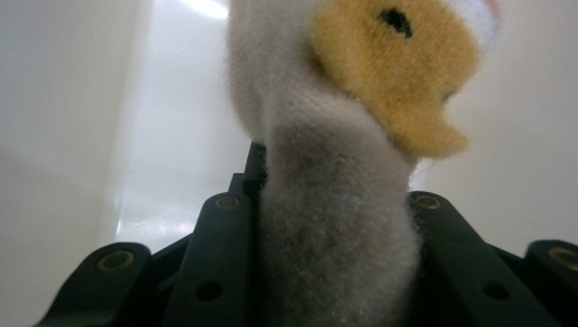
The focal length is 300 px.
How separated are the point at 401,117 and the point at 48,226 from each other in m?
0.182

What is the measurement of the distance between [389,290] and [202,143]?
136 mm

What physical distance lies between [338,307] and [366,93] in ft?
0.155

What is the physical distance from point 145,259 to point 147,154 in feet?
0.381

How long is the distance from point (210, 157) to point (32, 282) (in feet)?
0.375

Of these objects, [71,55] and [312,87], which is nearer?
[312,87]

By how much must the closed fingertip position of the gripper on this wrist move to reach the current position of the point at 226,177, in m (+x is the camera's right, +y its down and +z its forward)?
(-0.042, 0.013, 0.068)

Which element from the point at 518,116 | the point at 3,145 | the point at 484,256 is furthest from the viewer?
the point at 518,116

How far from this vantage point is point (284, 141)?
0.070m

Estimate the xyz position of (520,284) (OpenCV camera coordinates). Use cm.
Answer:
(4.3, 2.2, 5.4)

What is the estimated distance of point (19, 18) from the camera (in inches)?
5.67

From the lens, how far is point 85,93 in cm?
15.4

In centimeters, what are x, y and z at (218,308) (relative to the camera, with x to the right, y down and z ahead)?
(-1.2, 2.5, 5.0)

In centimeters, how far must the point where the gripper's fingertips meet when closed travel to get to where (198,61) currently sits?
9.7

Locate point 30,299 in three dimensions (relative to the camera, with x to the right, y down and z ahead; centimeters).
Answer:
(-13.8, 7.2, 15.7)

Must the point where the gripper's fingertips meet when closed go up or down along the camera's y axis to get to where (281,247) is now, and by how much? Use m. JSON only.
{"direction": "down", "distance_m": 0.024}

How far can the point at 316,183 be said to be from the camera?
0.220 ft

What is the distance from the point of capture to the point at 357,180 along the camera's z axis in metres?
0.065

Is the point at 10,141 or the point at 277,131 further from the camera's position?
the point at 10,141

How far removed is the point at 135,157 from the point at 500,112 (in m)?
0.244

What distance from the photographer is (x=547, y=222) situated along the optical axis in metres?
0.229

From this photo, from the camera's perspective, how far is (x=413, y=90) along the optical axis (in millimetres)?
69

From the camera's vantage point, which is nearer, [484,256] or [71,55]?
[484,256]

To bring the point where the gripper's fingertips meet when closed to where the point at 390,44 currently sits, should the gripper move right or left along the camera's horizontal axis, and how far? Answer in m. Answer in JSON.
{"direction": "right", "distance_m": 0.018}

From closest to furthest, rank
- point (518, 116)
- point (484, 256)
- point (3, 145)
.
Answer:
1. point (484, 256)
2. point (3, 145)
3. point (518, 116)

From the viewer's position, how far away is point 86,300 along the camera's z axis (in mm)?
53

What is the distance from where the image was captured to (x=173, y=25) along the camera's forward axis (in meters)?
0.162
